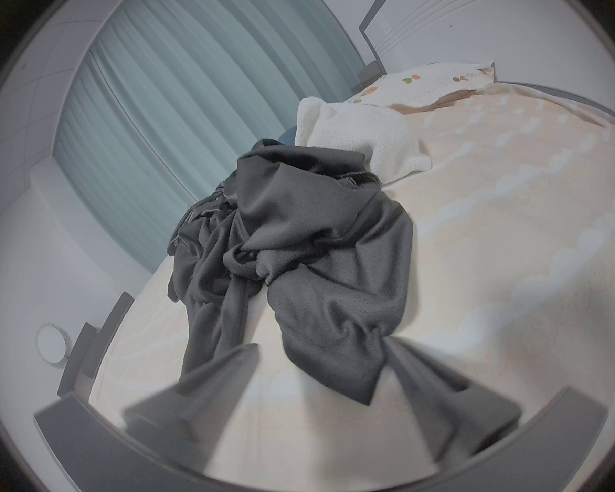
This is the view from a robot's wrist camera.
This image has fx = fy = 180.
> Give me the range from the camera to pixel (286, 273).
5.4in
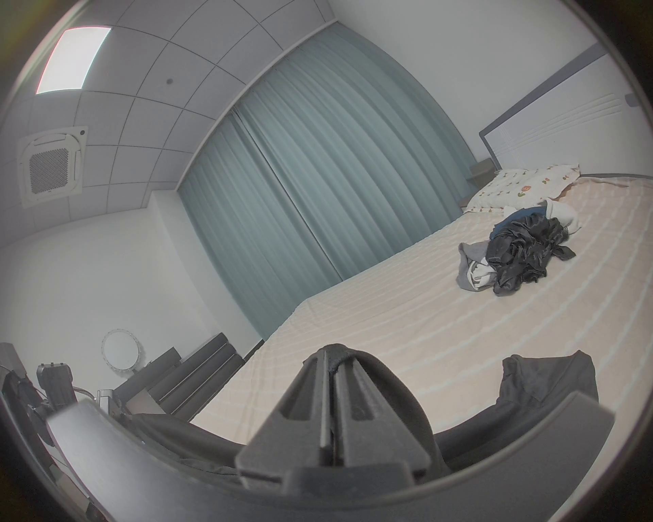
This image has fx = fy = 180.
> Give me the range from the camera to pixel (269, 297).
87.6in
